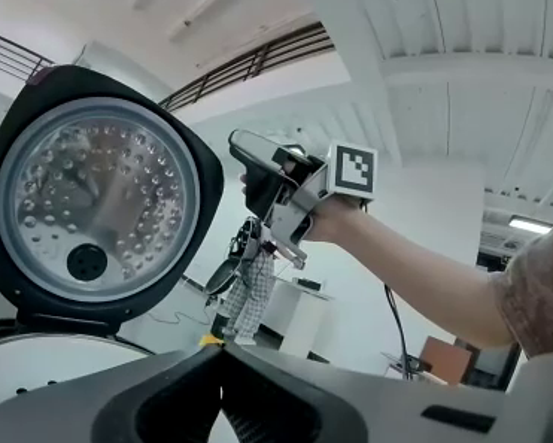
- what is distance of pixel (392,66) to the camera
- I'd say 1.57m.
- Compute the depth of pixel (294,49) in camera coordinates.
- Roughly 2.50m.
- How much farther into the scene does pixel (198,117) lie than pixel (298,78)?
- My estimate is 0.89m.
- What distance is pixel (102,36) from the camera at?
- Looks like 3.86m.
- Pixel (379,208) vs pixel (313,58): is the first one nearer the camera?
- No
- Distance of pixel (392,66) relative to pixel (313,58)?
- approx 0.80m
